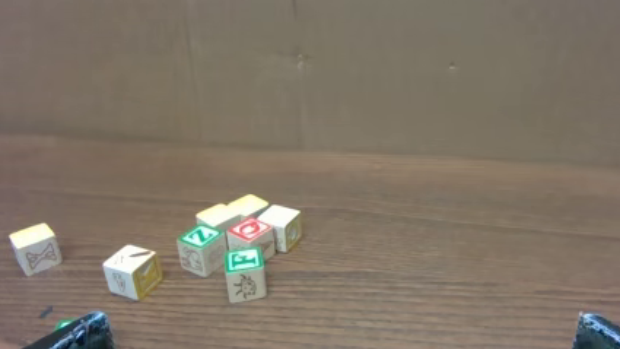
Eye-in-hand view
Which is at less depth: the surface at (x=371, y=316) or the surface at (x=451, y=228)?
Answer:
surface at (x=371, y=316)
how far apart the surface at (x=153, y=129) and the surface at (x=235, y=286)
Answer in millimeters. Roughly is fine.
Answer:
391
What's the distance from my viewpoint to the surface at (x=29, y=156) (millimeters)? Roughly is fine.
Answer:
674
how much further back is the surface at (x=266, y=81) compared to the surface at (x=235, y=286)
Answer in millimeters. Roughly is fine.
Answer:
240
